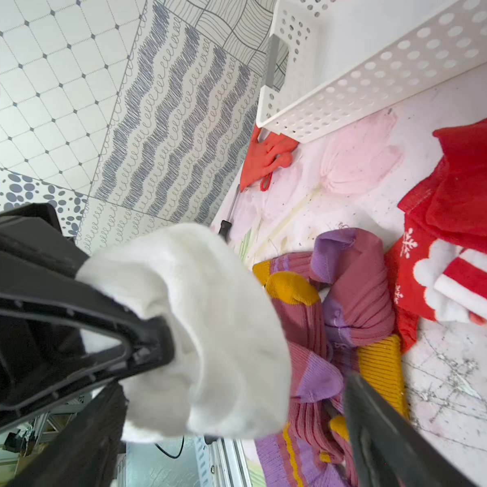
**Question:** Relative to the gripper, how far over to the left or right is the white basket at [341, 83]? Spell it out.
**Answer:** Eleven centimetres right.

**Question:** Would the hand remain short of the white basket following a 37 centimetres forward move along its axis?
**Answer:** No.

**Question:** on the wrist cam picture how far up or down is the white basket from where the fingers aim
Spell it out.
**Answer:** Nine centimetres up.

